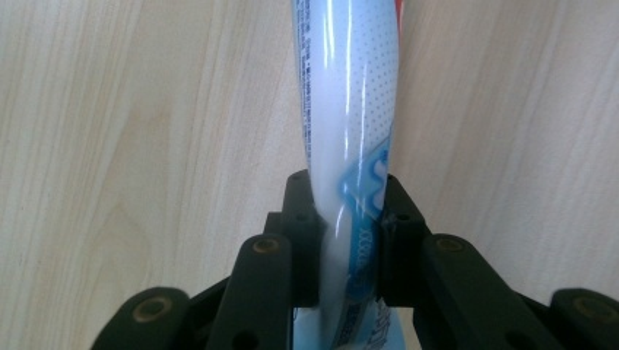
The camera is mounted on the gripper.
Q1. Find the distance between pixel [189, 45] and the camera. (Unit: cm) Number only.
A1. 15.0

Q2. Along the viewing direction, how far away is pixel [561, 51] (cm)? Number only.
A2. 12.8

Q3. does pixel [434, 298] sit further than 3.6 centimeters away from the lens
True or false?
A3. true

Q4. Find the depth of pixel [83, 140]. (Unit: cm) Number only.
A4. 16.1

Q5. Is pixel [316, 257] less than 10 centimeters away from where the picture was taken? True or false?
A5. true

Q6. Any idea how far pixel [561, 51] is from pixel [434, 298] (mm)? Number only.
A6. 125

